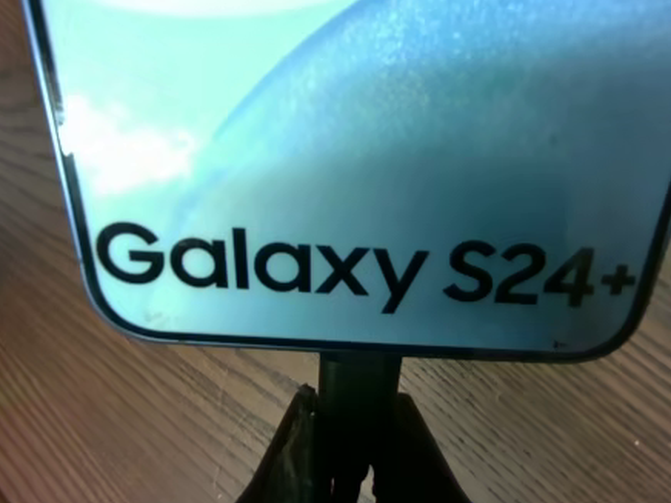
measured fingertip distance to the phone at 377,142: 5.7 cm
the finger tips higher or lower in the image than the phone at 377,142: lower
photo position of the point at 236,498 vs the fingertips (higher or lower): lower
